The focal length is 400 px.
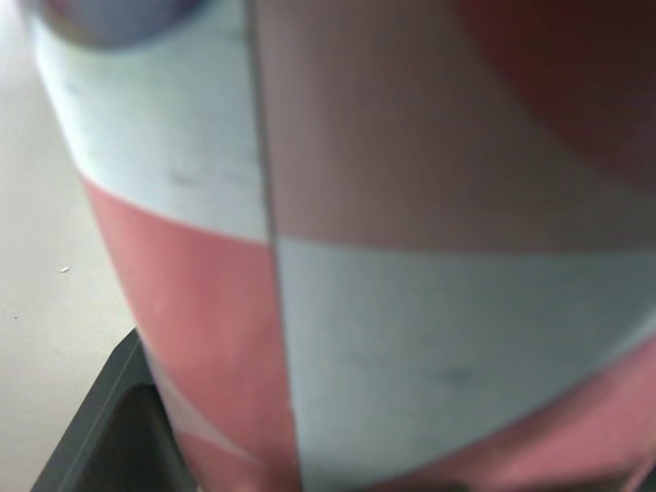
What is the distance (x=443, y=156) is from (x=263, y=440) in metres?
0.048

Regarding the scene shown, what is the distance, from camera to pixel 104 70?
0.064 meters

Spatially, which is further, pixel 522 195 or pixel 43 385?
pixel 43 385

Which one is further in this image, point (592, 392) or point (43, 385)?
point (43, 385)

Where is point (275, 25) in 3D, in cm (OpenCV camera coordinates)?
(-0.6, -2.6, 4.8)

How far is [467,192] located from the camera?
1.92 inches

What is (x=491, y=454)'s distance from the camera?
5.3 cm

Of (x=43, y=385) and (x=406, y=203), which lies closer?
(x=406, y=203)

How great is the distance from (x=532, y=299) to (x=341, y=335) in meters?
0.025

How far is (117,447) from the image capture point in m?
0.060

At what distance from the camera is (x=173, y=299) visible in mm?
61

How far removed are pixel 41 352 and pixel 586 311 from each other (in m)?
0.122

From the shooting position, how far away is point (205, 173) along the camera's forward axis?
0.054 m

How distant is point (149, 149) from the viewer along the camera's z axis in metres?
0.061

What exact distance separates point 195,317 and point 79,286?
7.4 cm

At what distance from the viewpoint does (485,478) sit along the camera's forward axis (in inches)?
2.08

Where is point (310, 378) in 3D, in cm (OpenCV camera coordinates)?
(-0.2, 1.8, 5.4)

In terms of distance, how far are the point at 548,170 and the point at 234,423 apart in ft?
0.188

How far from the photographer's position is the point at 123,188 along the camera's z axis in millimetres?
68

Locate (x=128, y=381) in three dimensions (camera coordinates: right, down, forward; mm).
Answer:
(-32, 22, 64)

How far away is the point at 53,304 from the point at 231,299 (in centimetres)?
8.3
